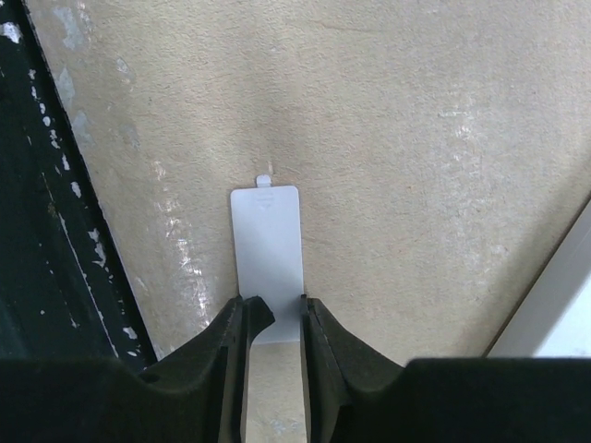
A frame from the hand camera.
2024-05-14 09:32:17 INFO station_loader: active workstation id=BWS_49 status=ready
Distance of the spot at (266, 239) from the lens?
14.6 cm
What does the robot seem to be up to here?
Picking up or placing a small flat piece
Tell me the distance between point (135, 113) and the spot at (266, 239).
6.2 cm
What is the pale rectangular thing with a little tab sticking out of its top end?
A small flat white piece, possibly a plastic cover
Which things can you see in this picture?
Black gripper fingers, flat white piece, tan surface, worn dark green edge, white object at right
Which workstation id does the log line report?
BWS_49
